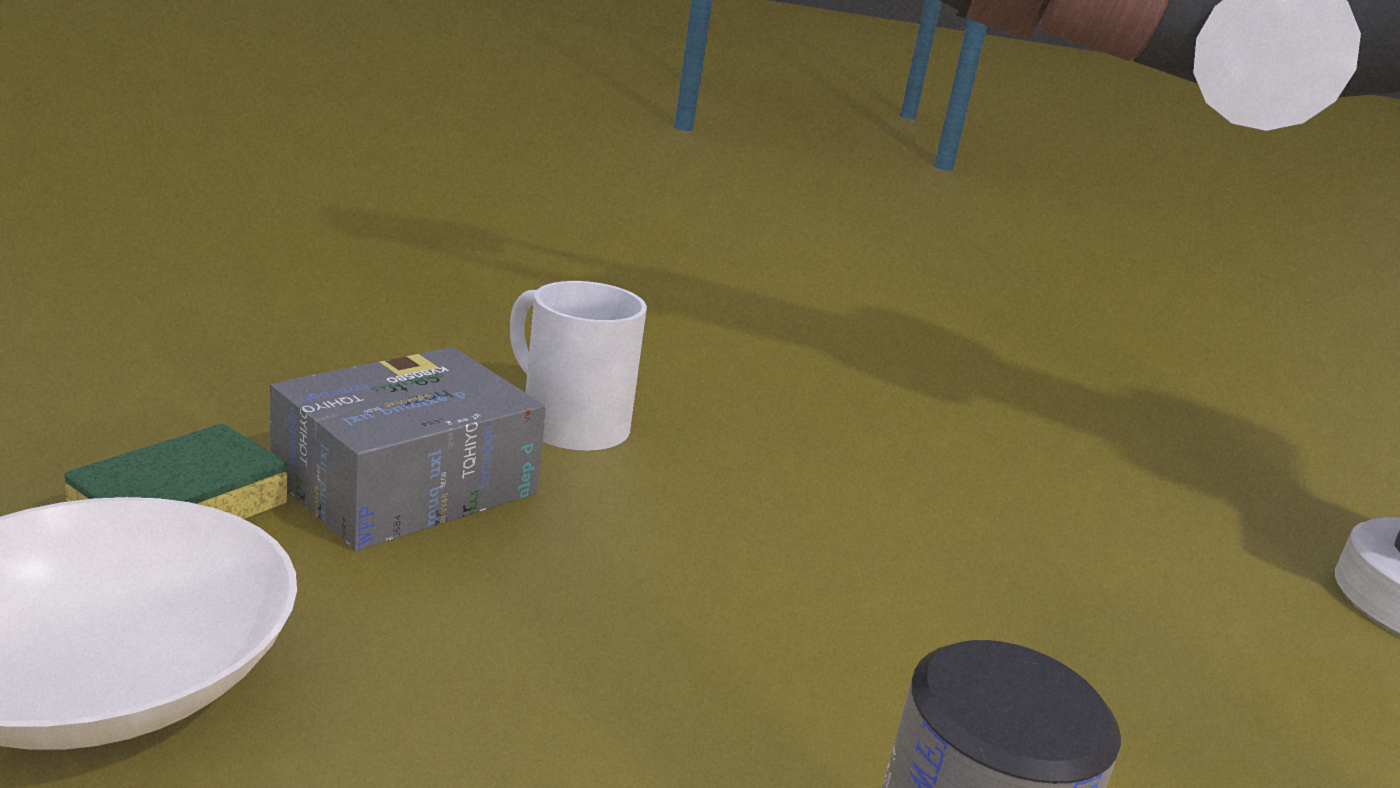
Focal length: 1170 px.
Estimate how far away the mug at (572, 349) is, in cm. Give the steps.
Real size ≈ 11.1 cm
Edge pixels: (560, 446), (582, 281)
Size in the image = sqrt((582 - 560)^2 + (446 - 281)^2) = 166 px
Distance from the camera = focal length * real size / size in the image = 1170 * 11.1 / 166 = 78.2 cm
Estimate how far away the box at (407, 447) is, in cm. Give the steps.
Real size ≈ 14.1 cm
Edge pixels: (286, 472), (544, 420)
Size in the image = sqrt((544 - 286)^2 + (472 - 420)^2) = 263 px
Distance from the camera = focal length * real size / size in the image = 1170 * 14.1 / 263 = 62.7 cm
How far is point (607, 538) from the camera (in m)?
0.648
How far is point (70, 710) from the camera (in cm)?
46.6
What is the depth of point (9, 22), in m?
1.665
